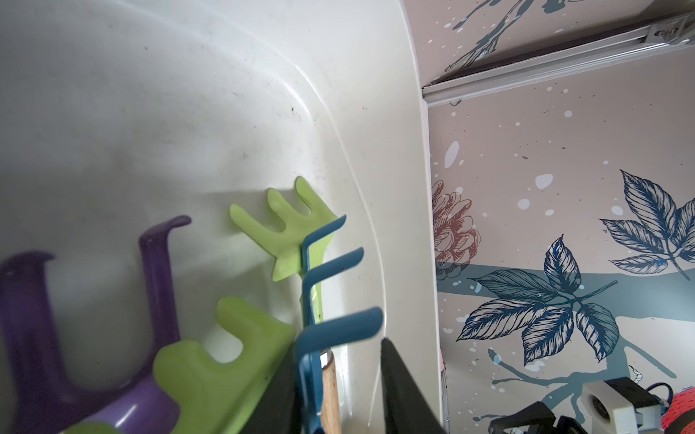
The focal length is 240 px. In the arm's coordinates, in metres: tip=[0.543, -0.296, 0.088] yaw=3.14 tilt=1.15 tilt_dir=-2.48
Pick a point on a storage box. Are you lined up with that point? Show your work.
Storage box: pixel (188, 94)
Going straight down, the gripper lands at: (282, 335)
Gap right in the picture: about -0.033 m
Gap up in the picture: about 0.100 m
Picture right, in the arm's axes = (cos(yaw), sin(yaw)) = (cos(3.14), sin(3.14)) = (-1.000, 0.002)
Picture up, in the arm's axes = (-sin(yaw), cos(yaw)) = (-0.002, -1.000)
Move = gap right * picture right + gap up * picture up = -0.033 * (-1.000, 0.002) + 0.100 * (-0.002, -1.000) = (0.033, -0.100) m
New position = tip + move = (0.543, -0.296) + (0.033, -0.100) = (0.576, -0.396) m
Distance to move = sqrt(0.033^2 + (-0.100)^2) = 0.105 m
Lined up (within 0.02 m)? 0.105 >= 0.02, so no
